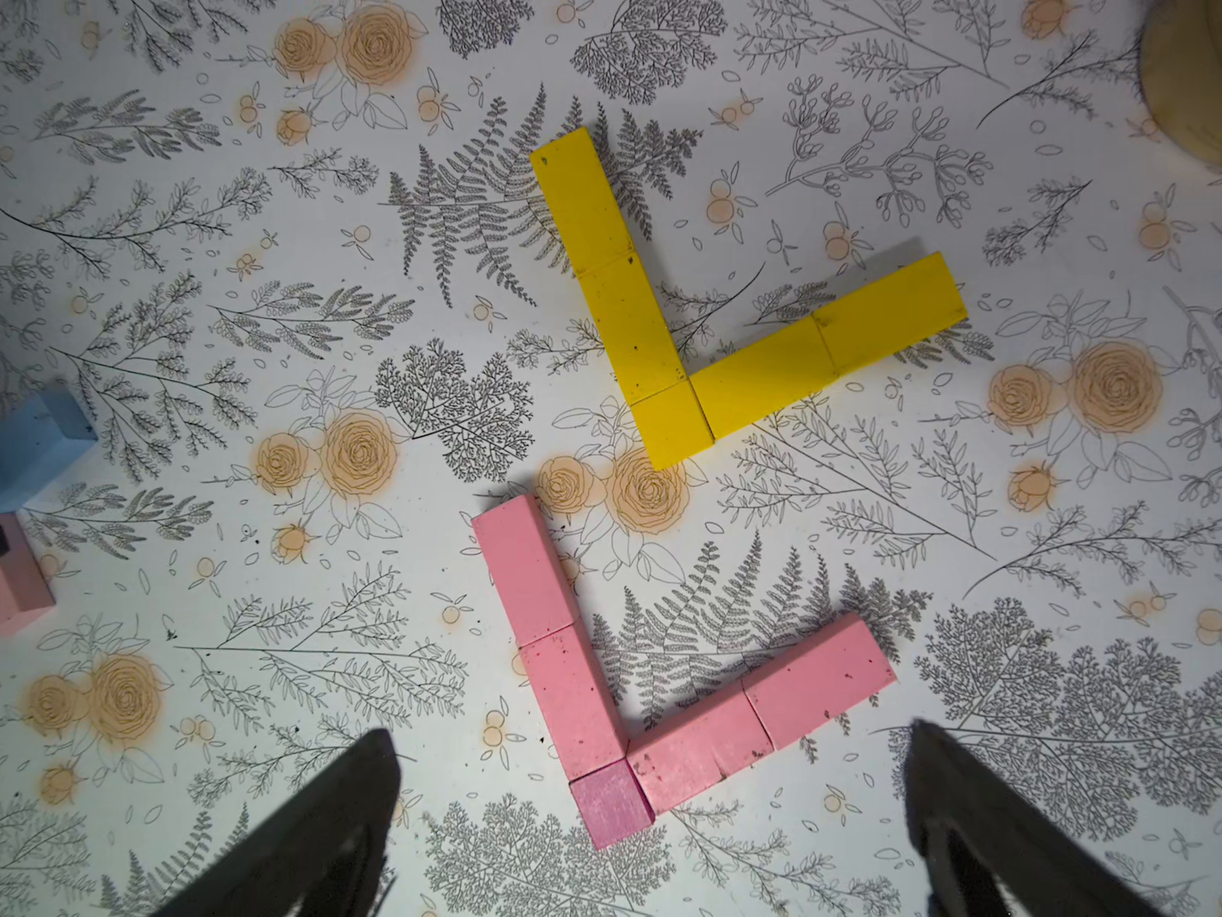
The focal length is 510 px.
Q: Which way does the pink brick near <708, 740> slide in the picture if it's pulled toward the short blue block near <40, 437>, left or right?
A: Left.
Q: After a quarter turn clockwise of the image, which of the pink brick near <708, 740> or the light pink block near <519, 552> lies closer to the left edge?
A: The pink brick.
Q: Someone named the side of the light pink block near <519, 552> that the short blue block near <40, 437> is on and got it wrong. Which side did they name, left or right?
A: Right.
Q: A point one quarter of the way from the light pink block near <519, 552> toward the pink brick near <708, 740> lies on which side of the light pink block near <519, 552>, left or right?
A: Right.
